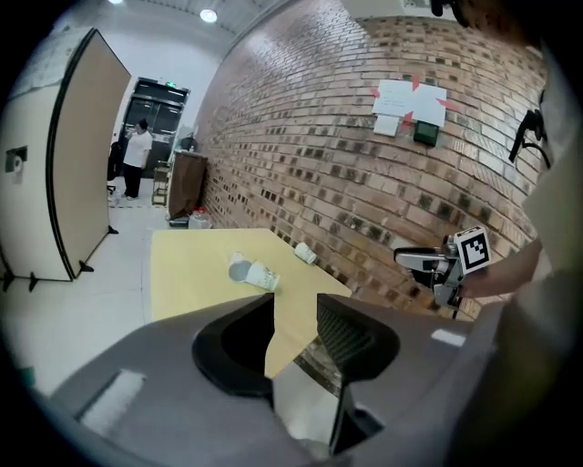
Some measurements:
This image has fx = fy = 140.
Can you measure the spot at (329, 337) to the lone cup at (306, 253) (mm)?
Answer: 537 mm
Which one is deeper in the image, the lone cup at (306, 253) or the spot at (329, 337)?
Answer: the lone cup at (306, 253)
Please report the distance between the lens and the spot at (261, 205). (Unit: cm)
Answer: 90.3 cm
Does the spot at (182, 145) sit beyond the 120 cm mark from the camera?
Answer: yes
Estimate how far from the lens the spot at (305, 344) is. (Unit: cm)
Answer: 26.7 cm
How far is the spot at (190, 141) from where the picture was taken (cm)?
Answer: 209.8 cm
